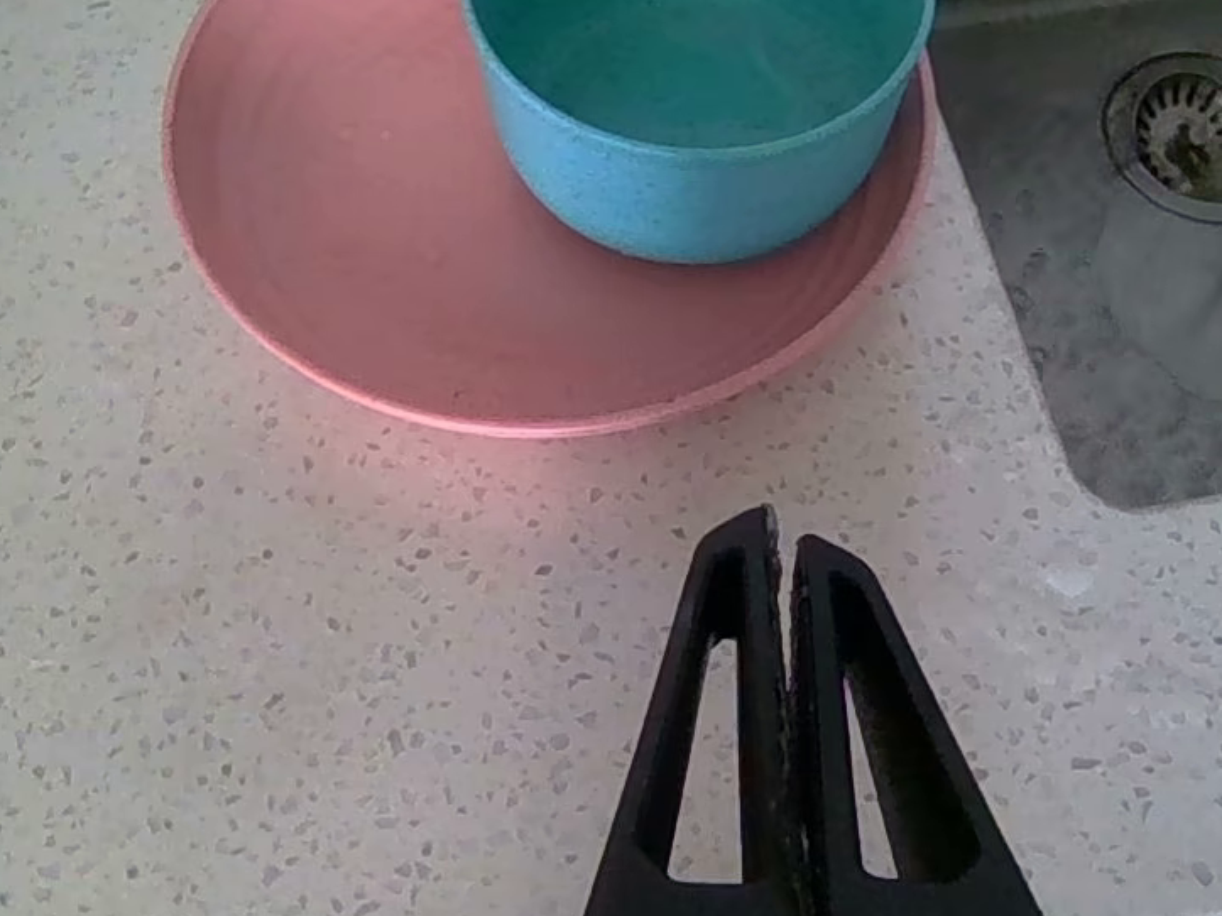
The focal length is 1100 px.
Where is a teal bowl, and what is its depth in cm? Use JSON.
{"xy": [698, 95], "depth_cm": 30.8}
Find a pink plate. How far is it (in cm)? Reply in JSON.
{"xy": [382, 252], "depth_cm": 29.4}
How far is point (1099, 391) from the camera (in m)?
0.295
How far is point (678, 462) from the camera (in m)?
0.287
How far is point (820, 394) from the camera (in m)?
0.294
